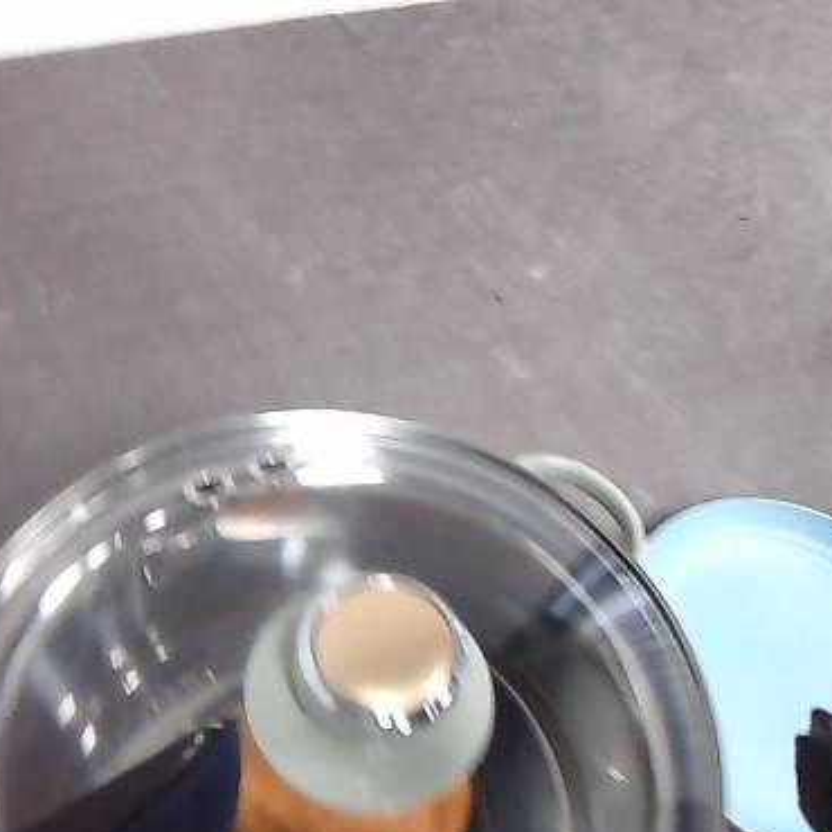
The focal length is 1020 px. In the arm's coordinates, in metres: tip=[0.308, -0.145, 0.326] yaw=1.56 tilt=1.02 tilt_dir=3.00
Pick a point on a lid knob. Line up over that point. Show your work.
Lid knob: at (367, 686)
Going straight down, the gripper lands: below the picture
Gap right in the picture ≈ -0.015 m
Gap up in the picture ≈ 0.075 m
Picture right, in the arm's axes = (cos(yaw), sin(yaw)) = (cos(1.56), sin(1.56)) = (0.011, 1.000)
Picture up, in the arm's axes = (-sin(yaw), cos(yaw)) = (-1.000, 0.011)
Move = gap right × picture right + gap up × picture up = -0.015 × (0.011, 1.000) + 0.075 × (-1.000, 0.011) = (-0.075, -0.014) m
Goal = tip + move = (0.308, -0.145) + (-0.075, -0.014) = (0.233, -0.159) m
Length of the move = √((-0.075)² + (-0.014)²) = 0.076 m
Lined up before the move (within 0.02 m)? 0.076 ≥ 0.02, so no
